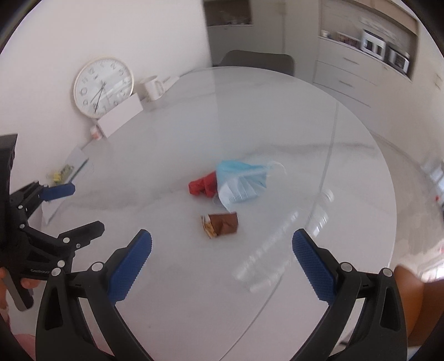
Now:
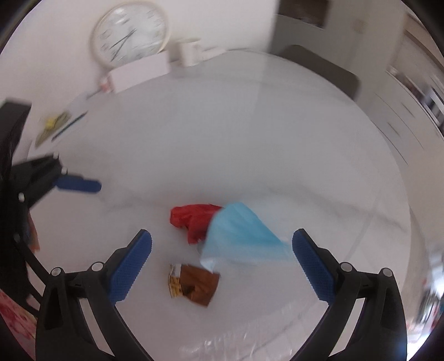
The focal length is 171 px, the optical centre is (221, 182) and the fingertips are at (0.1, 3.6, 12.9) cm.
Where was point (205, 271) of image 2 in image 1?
[225, 215]
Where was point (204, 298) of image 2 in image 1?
[232, 228]
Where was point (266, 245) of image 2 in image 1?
[257, 171]
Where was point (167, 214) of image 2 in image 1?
[186, 190]
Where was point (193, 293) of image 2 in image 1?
[223, 228]
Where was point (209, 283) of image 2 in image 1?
[232, 220]
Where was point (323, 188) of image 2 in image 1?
[284, 141]
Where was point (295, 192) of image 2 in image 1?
[264, 149]
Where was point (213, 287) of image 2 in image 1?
[235, 221]
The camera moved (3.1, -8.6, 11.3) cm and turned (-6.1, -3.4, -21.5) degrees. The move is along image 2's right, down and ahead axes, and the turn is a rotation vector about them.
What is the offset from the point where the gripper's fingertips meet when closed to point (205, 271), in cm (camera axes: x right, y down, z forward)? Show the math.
Same point in image 1: (225, 215)
Lens distortion: too large to triangulate
Estimated depth ≈ 18.7 cm
Right of the camera ≈ -2.0 cm
Down from the camera ≈ 10.8 cm
From the fingertips = (right, down, depth) - fingertips = (-2.0, 10.8, 18.7) - (0.1, 3.6, 12.9) = (-2.1, 7.2, 5.8) cm
Between the fingers? no
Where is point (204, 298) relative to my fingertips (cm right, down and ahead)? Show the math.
Same point in image 1: (232, 228)
Lens distortion: too large to triangulate
Estimated depth ≈ 17.0 cm
Right of the camera ≈ -2.0 cm
Down from the camera ≈ 13.7 cm
From the fingertips = (right, down, depth) - fingertips = (-2.0, 13.7, 17.0) - (0.1, 3.6, 12.9) = (-2.1, 10.1, 4.1) cm
Between the fingers? no
